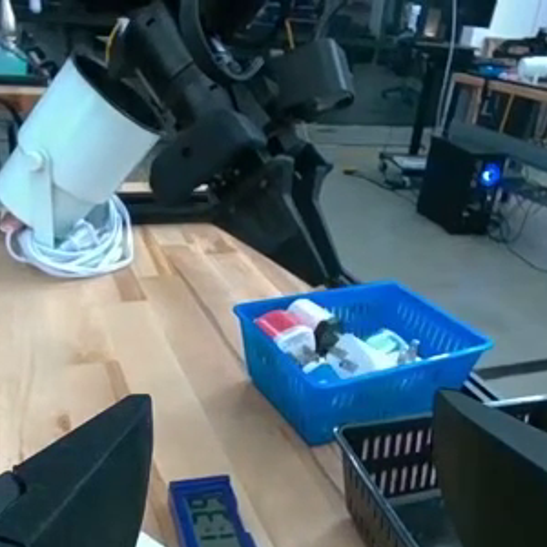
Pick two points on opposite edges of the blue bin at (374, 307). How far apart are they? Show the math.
Physical span ≈ 16.2 cm
Opposite edges: (251, 380), (472, 331)
Span in pixels = √((472 − 251)² + (380 − 331)²) = 226 px
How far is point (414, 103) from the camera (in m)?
4.438
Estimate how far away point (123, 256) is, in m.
0.635
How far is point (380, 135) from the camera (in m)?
4.640
